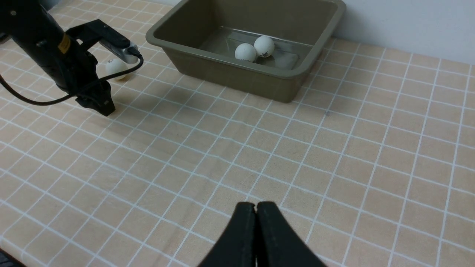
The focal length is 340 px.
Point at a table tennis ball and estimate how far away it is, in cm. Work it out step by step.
Pixel: (264, 45)
Edges: (260, 37), (268, 56)
Size in pixels = √((268 - 260)² + (56 - 37)²) = 21 px
Actual size ≈ 3.9 cm
Depth = focal length · actual size / size in pixels = 340 · 3.9 / 21 = 63.1 cm
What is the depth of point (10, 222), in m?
0.484
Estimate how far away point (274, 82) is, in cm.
53.2
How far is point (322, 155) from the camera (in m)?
0.501
